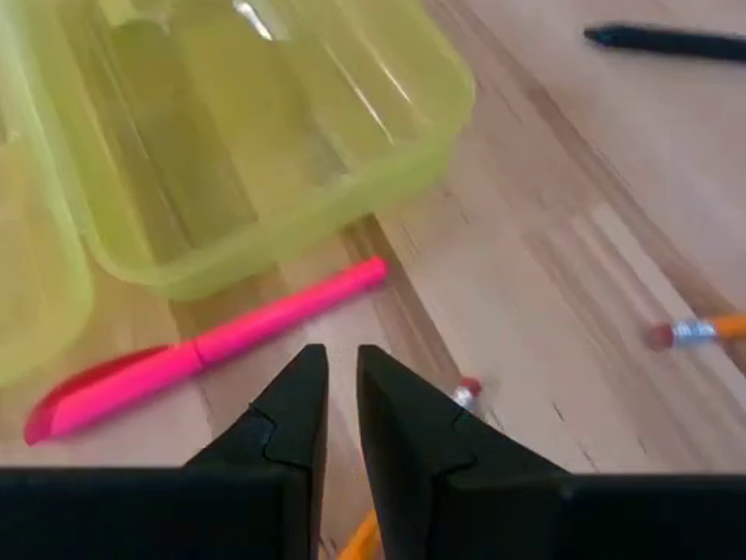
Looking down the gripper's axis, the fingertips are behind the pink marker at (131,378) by 55mm.
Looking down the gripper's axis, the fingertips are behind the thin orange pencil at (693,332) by 63mm.
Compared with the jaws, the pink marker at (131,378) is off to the left.
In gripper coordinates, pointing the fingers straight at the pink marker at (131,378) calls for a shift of 69mm to the left and 34mm down.
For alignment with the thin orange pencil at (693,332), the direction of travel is right.
